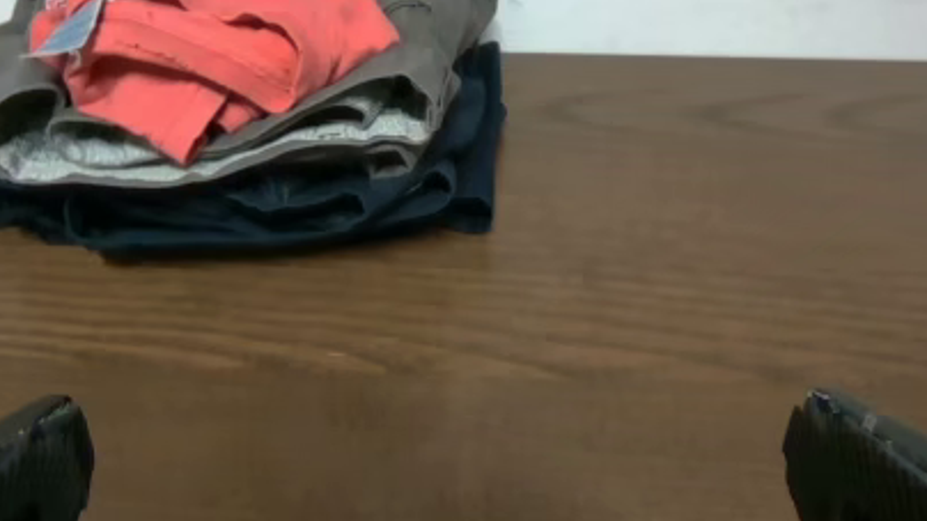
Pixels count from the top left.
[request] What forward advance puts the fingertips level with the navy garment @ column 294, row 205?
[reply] about 237 millimeters
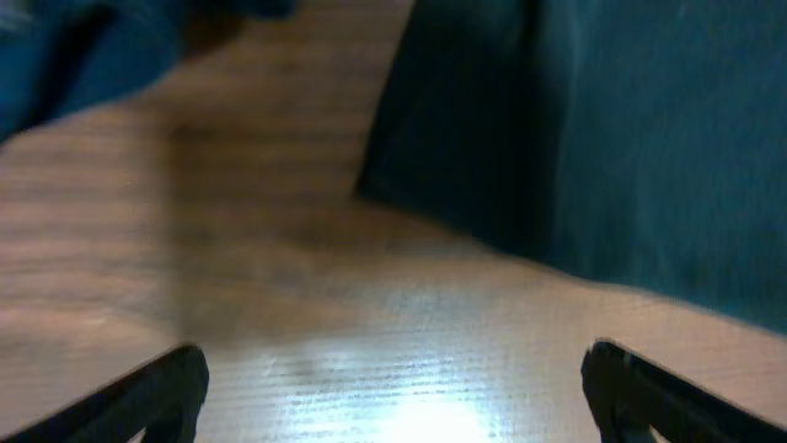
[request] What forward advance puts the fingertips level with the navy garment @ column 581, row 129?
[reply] about 66 millimeters
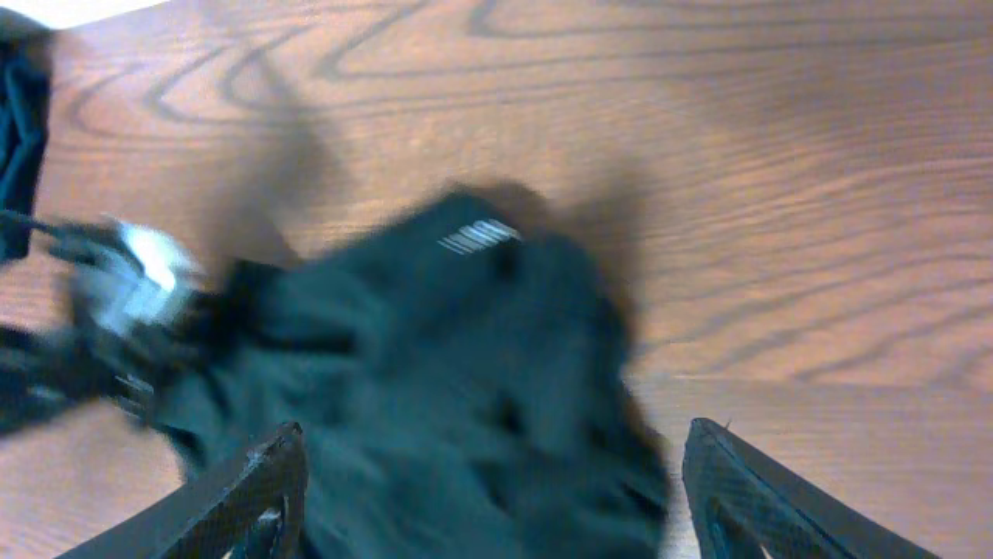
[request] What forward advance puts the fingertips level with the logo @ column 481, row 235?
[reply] about 240 millimeters
